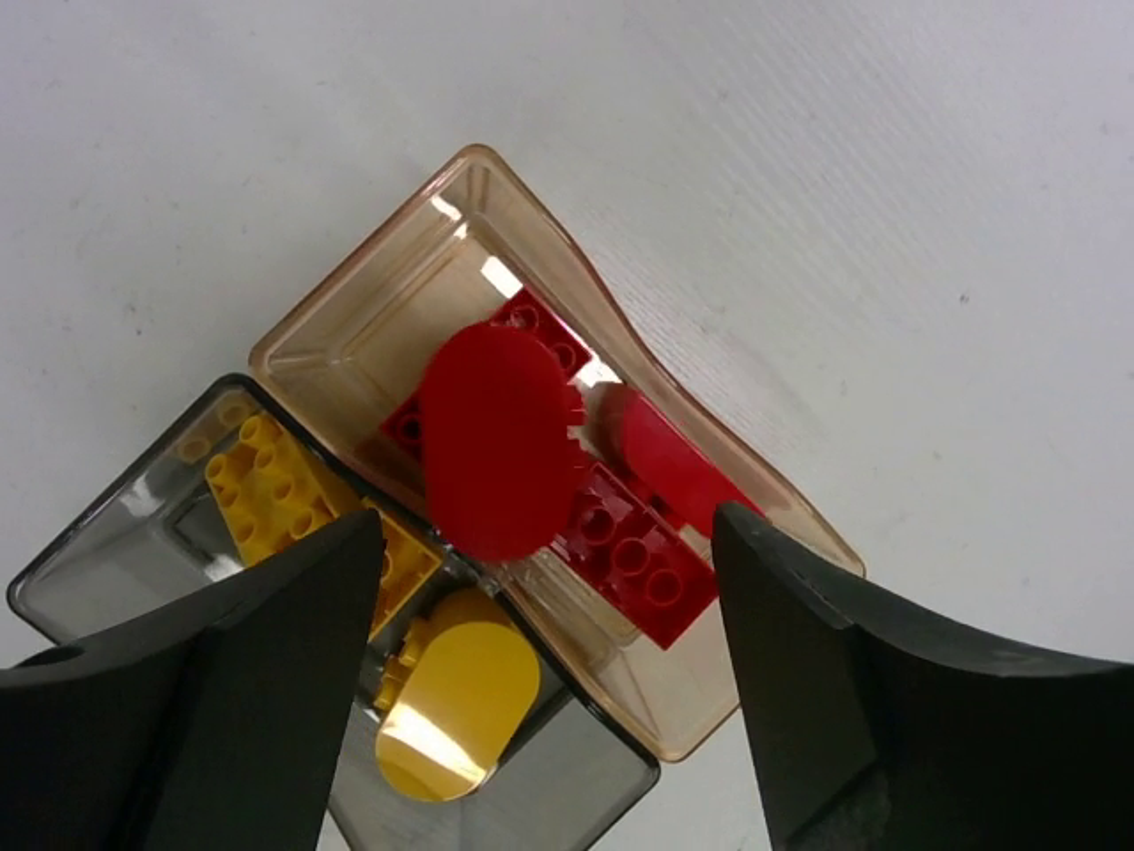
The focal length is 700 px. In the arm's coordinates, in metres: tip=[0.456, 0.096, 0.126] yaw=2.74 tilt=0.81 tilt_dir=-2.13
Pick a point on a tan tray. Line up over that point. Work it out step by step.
Tan tray: at (355, 344)
Going straight down, the gripper lands at: (532, 498)
Gap right in the image ≈ -0.051 m
Gap up in the image ≈ 0.041 m
Image right, in the arm's axes = (cos(yaw), sin(yaw)) = (cos(2.74), sin(2.74)) = (-0.920, 0.391)
Image up, in the arm's axes = (-sin(yaw), cos(yaw)) = (-0.391, -0.920)
Move = gap right × image right + gap up × image up = -0.051 × (-0.920, 0.391) + 0.041 × (-0.391, -0.920) = (0.031, -0.058) m
New position = tip + move = (0.456, 0.096) + (0.031, -0.058) = (0.487, 0.038) m
Distance to move = √(0.031² + (-0.058)²) = 0.066 m
Lined up before the move (within 0.02 m)? 0.066 ≥ 0.02, so no
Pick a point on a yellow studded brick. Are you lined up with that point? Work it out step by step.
Yellow studded brick: at (264, 486)
Going straight down, the gripper lands at: (532, 498)
Gap right in the image ≈ -0.075 m
Gap up in the image ≈ 0.000 m
Image right, in the arm's axes = (cos(yaw), sin(yaw)) = (cos(2.74), sin(2.74)) = (-0.920, 0.391)
Image up, in the arm's axes = (-sin(yaw), cos(yaw)) = (-0.391, -0.920)
Move = gap right × image right + gap up × image up = -0.075 × (-0.920, 0.391) + 0.000 × (-0.391, -0.920) = (0.069, -0.029) m
New position = tip + move = (0.456, 0.096) + (0.069, -0.029) = (0.525, 0.067) m
Distance to move = √(0.069² + (-0.029)²) = 0.075 m
Lined up (within 0.02 m)? 0.075 ≥ 0.02, so no
